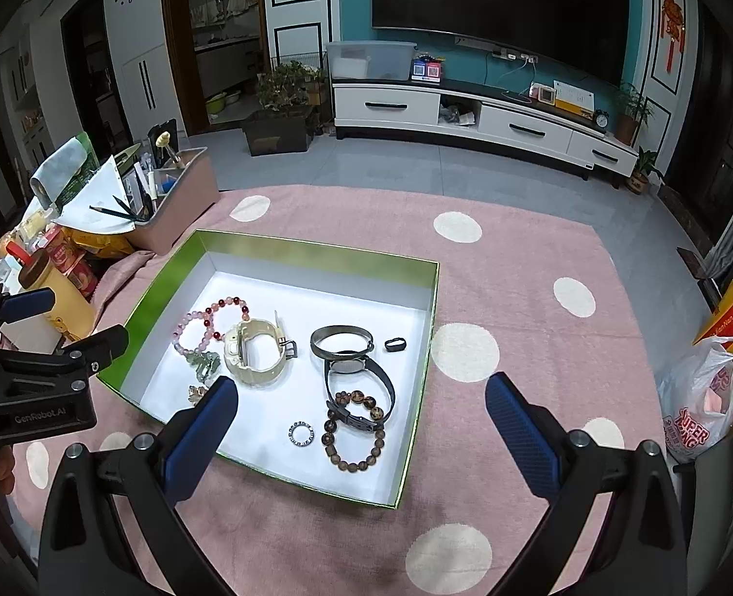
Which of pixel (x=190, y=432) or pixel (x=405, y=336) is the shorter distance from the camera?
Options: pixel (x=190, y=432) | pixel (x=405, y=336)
pixel (x=190, y=432)
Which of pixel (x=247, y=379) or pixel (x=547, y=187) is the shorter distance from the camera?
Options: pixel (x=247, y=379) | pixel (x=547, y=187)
pixel (x=247, y=379)
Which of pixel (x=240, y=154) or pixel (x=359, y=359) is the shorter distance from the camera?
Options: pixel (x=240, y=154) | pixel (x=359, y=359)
pixel (x=359, y=359)
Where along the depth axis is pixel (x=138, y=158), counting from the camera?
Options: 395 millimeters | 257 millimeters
395 millimeters
